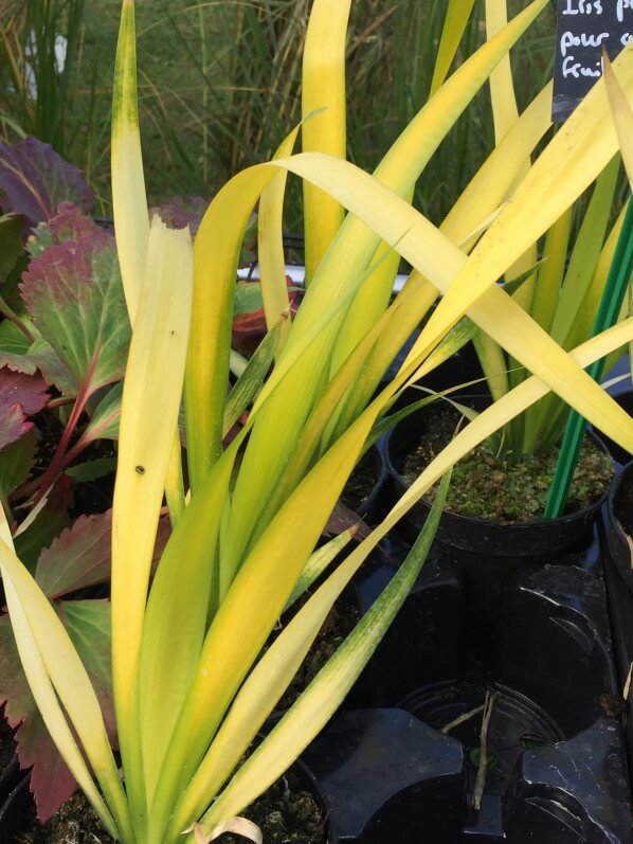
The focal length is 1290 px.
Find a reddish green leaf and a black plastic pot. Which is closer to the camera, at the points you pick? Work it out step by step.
Reddish green leaf: pixel (82, 309), depth ≈ 63.1 cm
Black plastic pot: pixel (484, 527), depth ≈ 74.6 cm
Depths: 63.1 < 74.6
Answer: reddish green leaf
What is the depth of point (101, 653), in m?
0.586
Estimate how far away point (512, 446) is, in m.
0.810
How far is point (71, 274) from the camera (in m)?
0.630
